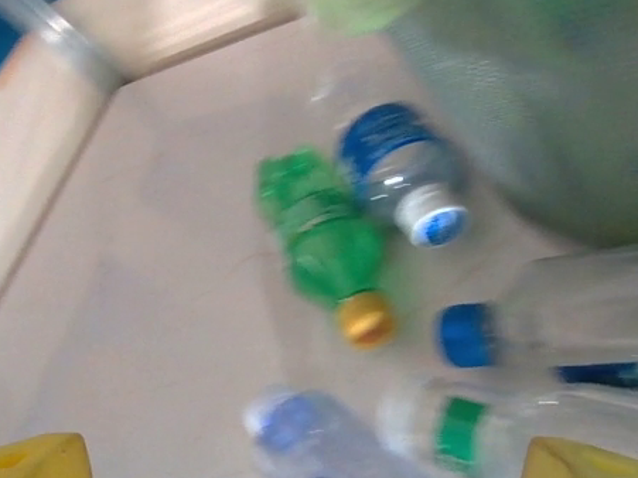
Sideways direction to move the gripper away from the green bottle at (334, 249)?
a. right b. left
b
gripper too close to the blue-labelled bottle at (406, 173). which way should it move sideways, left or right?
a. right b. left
b
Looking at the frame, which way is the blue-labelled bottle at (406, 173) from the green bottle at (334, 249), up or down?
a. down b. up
b
